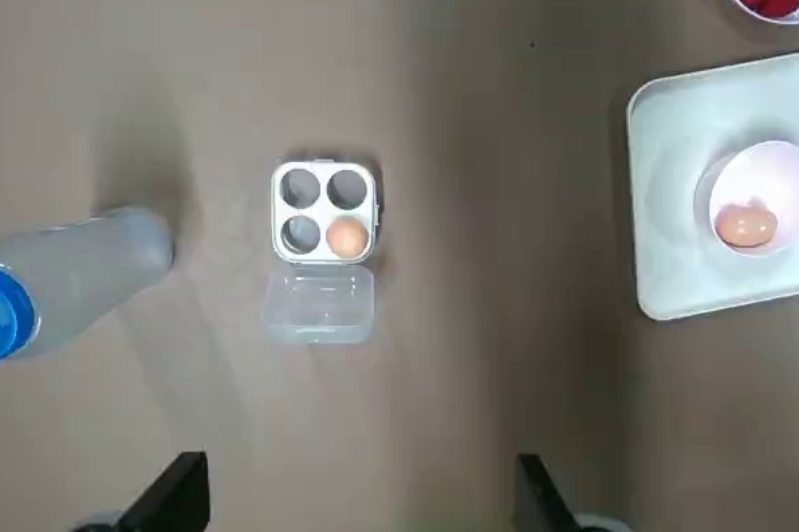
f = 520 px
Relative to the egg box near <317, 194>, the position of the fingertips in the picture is lower.
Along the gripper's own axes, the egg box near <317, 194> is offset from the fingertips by 0.08 metres left, 0.10 metres up and 0.39 metres forward.
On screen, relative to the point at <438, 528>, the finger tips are higher.
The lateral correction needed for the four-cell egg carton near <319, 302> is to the left.
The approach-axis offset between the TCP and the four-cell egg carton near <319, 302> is 0.35 metres.
